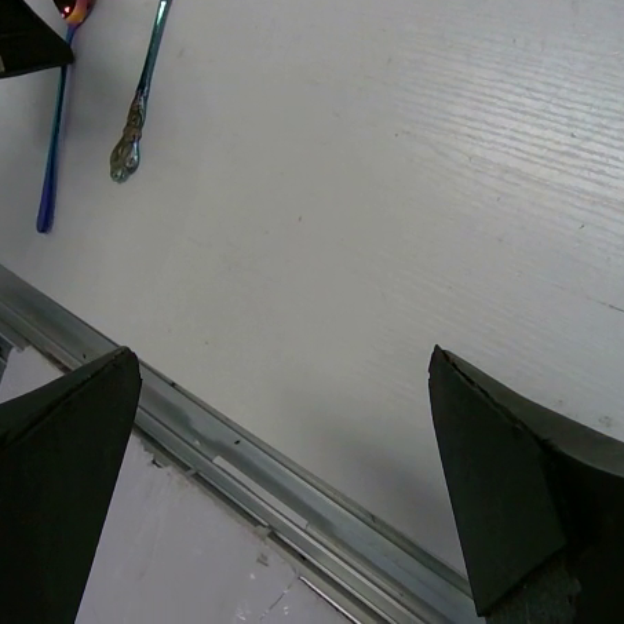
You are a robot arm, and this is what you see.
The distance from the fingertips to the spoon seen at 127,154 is 28.4 cm.
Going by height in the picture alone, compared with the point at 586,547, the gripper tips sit higher.
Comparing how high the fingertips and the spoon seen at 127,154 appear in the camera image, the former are lower.
